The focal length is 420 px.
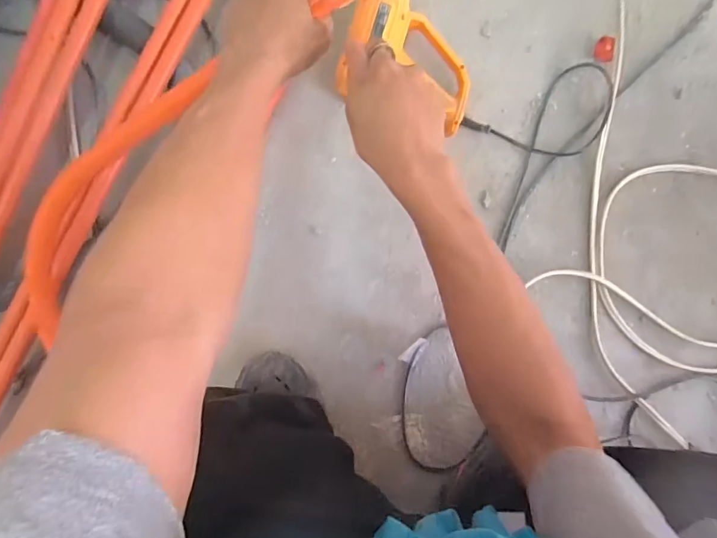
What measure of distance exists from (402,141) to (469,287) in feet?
0.421

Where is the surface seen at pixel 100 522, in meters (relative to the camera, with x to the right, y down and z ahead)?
(-0.091, 0.090, 0.158)

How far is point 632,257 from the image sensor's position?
65.7 centimetres

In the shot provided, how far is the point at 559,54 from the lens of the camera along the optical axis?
66.0 cm

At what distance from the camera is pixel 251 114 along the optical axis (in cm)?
32.1

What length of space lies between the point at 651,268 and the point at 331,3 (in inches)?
24.39

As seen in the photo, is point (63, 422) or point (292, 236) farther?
point (292, 236)

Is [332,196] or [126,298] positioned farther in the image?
[332,196]

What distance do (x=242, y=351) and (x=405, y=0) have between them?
549 millimetres

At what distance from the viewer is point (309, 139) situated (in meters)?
0.627

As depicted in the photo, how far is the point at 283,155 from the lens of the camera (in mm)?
616

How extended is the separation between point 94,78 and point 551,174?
0.687m

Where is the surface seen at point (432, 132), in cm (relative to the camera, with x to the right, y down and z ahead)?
(6.3, -11.5, 35.5)

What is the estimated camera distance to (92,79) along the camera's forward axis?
624mm

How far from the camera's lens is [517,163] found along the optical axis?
25.43 inches

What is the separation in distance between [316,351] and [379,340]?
0.308 ft

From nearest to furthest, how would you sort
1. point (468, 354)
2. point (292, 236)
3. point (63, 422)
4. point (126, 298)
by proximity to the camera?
1. point (63, 422)
2. point (126, 298)
3. point (468, 354)
4. point (292, 236)

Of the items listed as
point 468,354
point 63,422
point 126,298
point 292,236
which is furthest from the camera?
point 292,236

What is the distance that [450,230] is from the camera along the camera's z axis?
329 millimetres

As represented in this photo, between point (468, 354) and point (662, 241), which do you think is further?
point (662, 241)

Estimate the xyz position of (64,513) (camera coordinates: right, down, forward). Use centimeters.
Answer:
(-9.9, 8.3, 15.2)

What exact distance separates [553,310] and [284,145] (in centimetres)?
47.6

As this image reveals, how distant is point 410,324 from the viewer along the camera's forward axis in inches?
25.02
